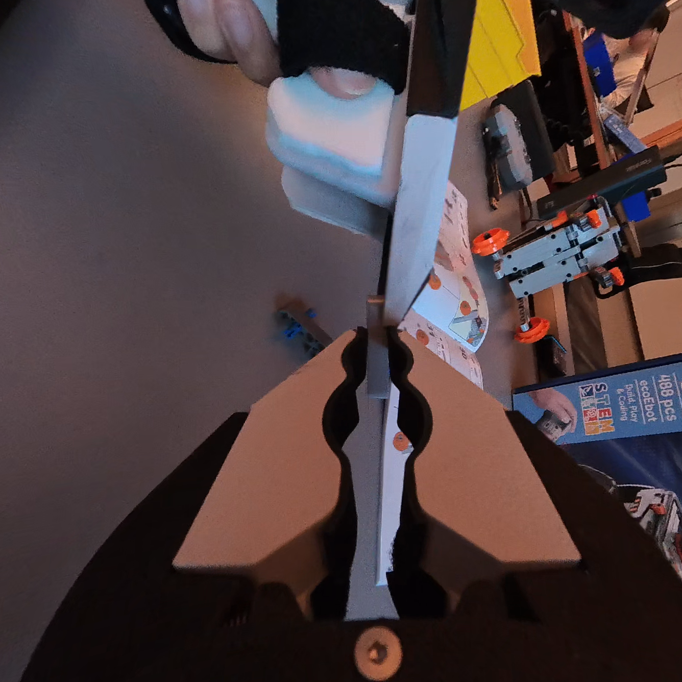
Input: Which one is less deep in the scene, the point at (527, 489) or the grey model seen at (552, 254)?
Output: point at (527, 489)
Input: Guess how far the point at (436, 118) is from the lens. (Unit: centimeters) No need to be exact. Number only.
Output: 12
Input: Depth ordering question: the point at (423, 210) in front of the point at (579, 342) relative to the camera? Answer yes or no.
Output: Yes.
